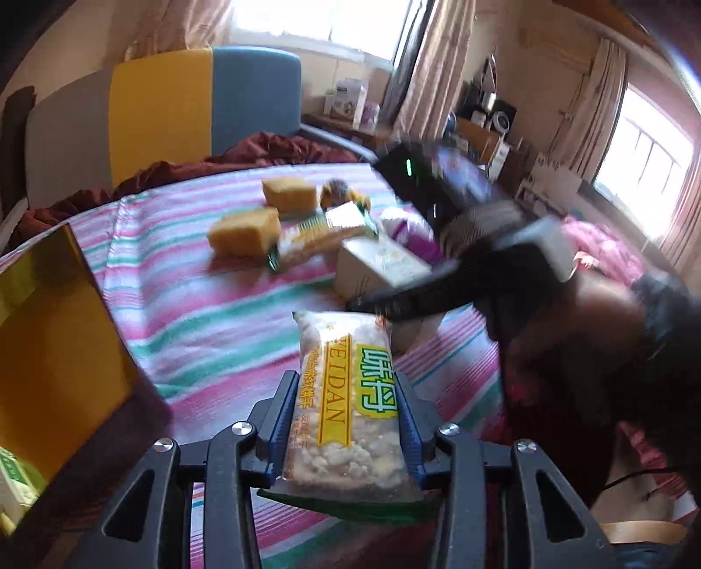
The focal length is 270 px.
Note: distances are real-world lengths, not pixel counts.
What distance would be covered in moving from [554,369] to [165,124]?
1.072m

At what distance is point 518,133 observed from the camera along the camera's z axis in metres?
1.924

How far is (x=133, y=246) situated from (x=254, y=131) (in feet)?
2.680

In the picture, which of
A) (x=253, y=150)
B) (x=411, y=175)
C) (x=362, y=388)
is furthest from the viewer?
(x=253, y=150)

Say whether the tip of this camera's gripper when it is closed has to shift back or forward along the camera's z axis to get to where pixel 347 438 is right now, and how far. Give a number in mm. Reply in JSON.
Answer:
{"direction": "back", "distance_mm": 44}

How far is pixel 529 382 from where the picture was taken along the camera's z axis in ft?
0.444

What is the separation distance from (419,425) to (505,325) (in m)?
0.068

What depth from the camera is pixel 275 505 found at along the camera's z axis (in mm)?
119

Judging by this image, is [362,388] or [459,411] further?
[459,411]

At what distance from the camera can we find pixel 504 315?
0.364ft

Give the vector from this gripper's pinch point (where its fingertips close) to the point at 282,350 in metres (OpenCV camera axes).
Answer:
(-0.046, -0.001, 0.064)

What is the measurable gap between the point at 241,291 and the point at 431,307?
0.553 feet

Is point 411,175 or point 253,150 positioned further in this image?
point 253,150

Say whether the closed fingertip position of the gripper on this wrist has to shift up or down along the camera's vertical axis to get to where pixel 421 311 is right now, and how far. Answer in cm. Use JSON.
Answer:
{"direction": "up", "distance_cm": 3.1}

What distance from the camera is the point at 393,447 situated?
0.086 meters

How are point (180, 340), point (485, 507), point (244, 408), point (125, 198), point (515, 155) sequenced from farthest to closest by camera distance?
point (515, 155) → point (125, 198) → point (180, 340) → point (244, 408) → point (485, 507)

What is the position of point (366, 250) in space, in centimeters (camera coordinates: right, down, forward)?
(1.8, -4.7, 22.8)

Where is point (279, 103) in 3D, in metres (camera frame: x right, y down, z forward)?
(-0.254, -0.787, 0.811)

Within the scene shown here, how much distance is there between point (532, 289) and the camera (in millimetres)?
96

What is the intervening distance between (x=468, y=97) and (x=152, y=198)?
2.589m

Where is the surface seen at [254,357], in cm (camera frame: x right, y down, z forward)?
(-6.5, 3.8, 18.5)

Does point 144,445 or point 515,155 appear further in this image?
point 515,155

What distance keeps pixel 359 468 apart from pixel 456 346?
0.604 ft

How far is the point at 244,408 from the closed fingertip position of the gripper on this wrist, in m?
0.077

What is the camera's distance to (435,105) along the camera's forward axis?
4.425 ft

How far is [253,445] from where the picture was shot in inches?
2.96

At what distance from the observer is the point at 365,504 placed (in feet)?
0.247
